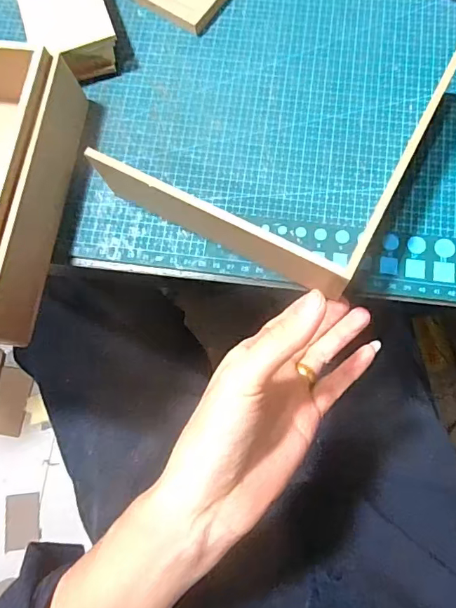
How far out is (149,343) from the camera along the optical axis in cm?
49.3

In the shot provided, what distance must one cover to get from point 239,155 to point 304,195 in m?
0.057

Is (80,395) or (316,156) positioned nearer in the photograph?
(316,156)

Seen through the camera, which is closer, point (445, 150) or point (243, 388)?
point (243, 388)

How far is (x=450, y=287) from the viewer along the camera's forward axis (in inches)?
12.10

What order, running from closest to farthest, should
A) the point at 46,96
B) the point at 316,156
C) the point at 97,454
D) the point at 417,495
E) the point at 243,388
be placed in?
the point at 243,388 < the point at 46,96 < the point at 316,156 < the point at 417,495 < the point at 97,454

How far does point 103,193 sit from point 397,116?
0.222 meters

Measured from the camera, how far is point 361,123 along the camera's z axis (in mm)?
338

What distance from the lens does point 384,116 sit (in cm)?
33.8

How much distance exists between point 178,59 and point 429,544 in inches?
17.67

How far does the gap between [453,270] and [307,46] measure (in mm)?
205

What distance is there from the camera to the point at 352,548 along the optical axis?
39.4cm

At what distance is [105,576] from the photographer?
0.267m

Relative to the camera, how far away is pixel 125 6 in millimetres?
375

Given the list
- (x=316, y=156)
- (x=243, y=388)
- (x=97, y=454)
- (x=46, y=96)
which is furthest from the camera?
(x=97, y=454)

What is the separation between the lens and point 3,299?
290 millimetres

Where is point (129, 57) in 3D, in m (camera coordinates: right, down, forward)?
(-0.077, -0.194, 0.368)

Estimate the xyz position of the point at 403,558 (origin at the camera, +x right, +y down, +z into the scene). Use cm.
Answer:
(14.4, 20.8, 39.4)

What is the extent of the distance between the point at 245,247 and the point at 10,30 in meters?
0.273

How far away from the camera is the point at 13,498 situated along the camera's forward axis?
1105 millimetres

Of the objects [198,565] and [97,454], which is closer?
[198,565]

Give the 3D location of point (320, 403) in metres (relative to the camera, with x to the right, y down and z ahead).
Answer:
(0.058, 0.060, 0.292)

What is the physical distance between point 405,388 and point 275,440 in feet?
0.845
